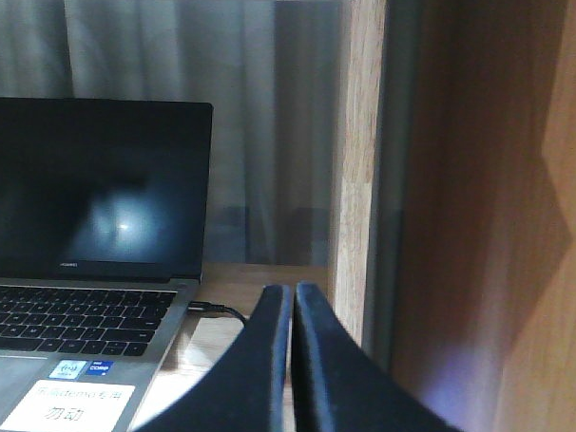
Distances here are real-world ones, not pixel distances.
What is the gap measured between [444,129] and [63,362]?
47.9 centimetres

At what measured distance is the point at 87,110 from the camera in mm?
570

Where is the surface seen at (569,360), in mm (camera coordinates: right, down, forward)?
(200, 103, 339)

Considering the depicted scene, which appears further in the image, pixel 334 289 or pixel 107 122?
pixel 107 122

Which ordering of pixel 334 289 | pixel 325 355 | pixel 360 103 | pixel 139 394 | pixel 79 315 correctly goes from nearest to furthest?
pixel 325 355, pixel 360 103, pixel 334 289, pixel 139 394, pixel 79 315

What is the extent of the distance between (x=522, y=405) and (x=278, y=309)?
1.269ft

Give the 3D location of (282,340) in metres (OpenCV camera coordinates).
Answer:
(-0.001, 0.024, 0.090)

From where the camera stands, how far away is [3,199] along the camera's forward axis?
22.00 inches

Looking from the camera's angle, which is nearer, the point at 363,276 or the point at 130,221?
the point at 363,276

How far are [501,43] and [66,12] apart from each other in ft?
1.813

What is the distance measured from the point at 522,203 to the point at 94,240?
44.8cm

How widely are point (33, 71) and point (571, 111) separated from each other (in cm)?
65.5

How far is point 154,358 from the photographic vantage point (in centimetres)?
40.9

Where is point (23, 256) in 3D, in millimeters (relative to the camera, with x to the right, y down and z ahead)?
(-305, 47, 550)

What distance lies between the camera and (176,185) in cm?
55.6

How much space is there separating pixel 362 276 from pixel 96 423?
21.8cm

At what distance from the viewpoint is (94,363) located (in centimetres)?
40.2

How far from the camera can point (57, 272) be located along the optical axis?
0.545 meters

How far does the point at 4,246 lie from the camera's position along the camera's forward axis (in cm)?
55.2

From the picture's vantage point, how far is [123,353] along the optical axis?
1.361ft

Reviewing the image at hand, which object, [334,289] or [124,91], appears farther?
[124,91]

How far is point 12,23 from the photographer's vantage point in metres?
0.651

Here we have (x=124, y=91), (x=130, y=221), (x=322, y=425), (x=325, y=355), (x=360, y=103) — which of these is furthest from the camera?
(x=124, y=91)
